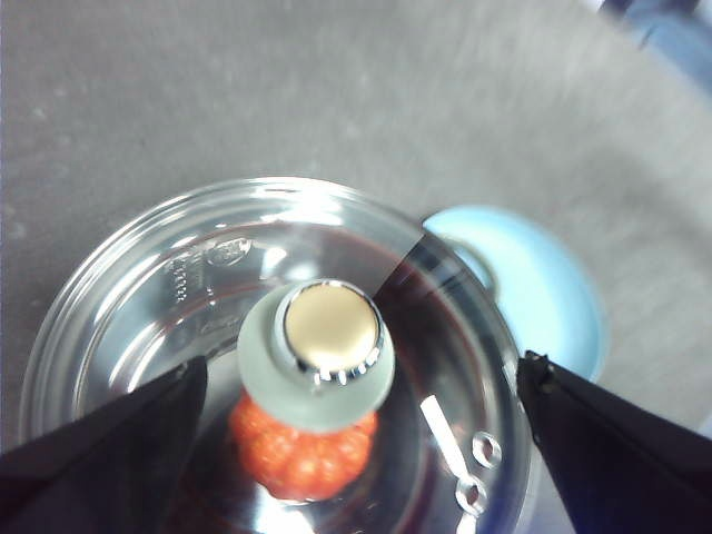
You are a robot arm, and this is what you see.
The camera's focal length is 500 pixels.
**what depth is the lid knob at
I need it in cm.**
20.0 cm.

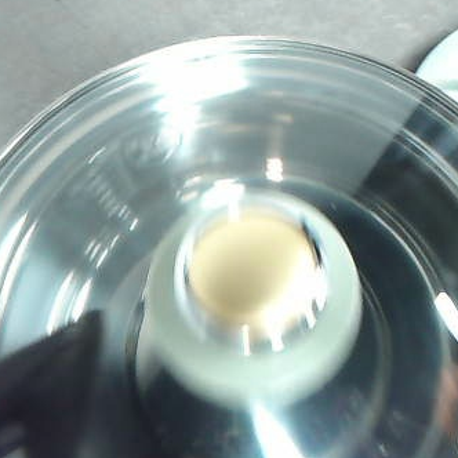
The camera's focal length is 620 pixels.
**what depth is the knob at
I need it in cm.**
18.1 cm.

